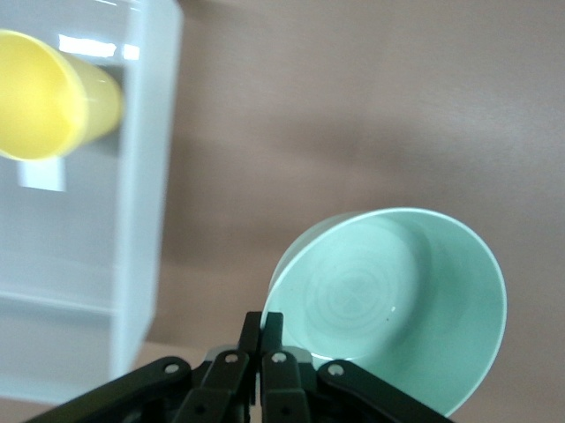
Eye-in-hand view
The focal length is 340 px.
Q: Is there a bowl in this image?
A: yep
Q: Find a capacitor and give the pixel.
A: I don't see the capacitor anywhere in the frame.
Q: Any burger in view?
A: nope
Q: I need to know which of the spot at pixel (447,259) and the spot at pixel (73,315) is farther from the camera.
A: That would be the spot at pixel (73,315).
